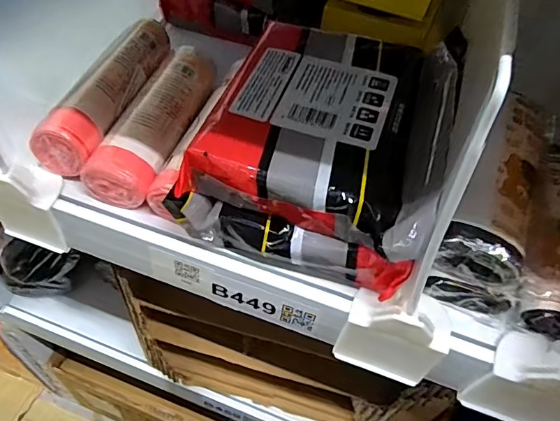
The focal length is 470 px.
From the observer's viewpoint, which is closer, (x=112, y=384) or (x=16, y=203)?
(x=16, y=203)

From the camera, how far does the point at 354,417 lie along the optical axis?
51.5cm

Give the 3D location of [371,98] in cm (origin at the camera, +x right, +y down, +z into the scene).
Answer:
(5.6, -7.1, 30.5)

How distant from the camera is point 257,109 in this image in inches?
11.47

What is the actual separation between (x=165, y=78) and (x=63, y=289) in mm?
359

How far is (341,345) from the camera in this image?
1.042 feet

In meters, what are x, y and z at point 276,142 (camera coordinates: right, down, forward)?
(-0.003, -0.040, 0.277)

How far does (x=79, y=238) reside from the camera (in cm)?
33.8

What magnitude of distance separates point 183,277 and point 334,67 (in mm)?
179

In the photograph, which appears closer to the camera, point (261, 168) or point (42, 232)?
point (261, 168)

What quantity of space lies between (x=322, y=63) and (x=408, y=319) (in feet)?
0.579

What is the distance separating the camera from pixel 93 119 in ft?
1.070

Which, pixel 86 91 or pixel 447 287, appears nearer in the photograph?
pixel 447 287

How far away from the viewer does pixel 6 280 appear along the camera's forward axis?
557mm

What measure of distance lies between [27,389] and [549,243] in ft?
3.254

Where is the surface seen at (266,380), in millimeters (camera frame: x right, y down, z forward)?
(-17, 192, 521)

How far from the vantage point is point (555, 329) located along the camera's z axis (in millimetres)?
283

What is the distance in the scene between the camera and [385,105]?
0.985 ft

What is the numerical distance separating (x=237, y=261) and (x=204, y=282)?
0.032 meters

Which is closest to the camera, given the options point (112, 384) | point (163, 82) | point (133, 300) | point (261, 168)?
point (261, 168)

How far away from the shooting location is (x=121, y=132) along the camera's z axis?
0.324 m

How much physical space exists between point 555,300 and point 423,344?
8.1 cm

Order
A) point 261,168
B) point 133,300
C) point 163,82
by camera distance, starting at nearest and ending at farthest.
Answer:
point 261,168, point 163,82, point 133,300
